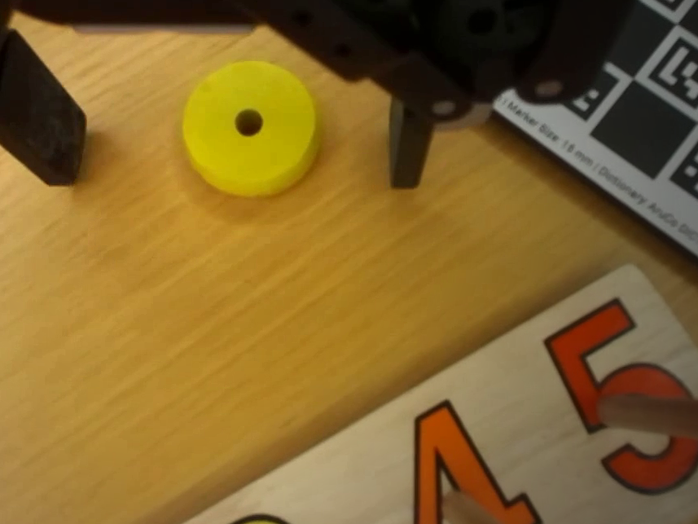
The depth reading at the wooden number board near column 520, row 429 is 134 mm.
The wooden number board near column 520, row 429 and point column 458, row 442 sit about 14 mm from each other.
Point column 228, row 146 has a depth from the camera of 154 mm.
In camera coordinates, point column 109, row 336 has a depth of 149 mm.
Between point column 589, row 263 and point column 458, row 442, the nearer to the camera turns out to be point column 458, row 442.
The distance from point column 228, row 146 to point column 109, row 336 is 57 mm.
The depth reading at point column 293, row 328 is 150 mm.
